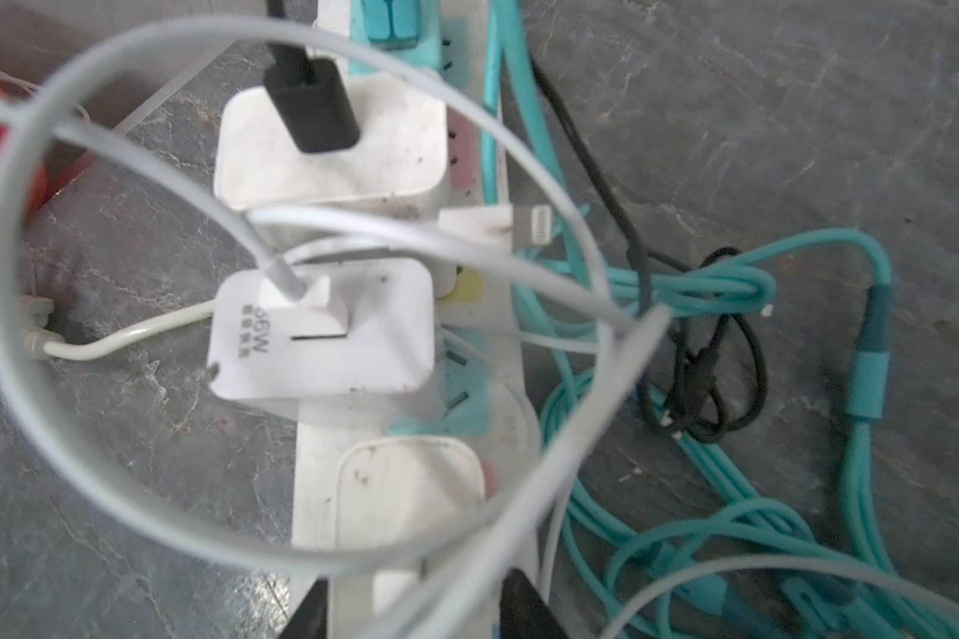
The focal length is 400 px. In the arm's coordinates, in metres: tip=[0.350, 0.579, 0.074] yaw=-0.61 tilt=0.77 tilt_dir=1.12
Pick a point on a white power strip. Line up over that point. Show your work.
White power strip: at (317, 495)
Going straight down, the gripper lands at: (442, 547)
Offset right in the image ≈ -0.038 m
Offset up in the image ≈ 0.019 m
Image right, in the arm's axes = (cos(yaw), sin(yaw)) = (cos(-0.61), sin(-0.61)) = (0.820, -0.573)
Image up, in the arm's axes = (-sin(yaw), cos(yaw)) = (0.573, 0.820)
Move = offset right × image right + offset up × image up = -0.038 × (0.820, -0.573) + 0.019 × (0.573, 0.820) = (-0.020, 0.037) m
New position = tip + move = (0.350, 0.579) + (-0.020, 0.037) = (0.330, 0.616) m
Distance to move = √((-0.020)² + 0.037²) = 0.042 m
Lined up before the move (within 0.02 m)? 0.042 ≥ 0.02, so no
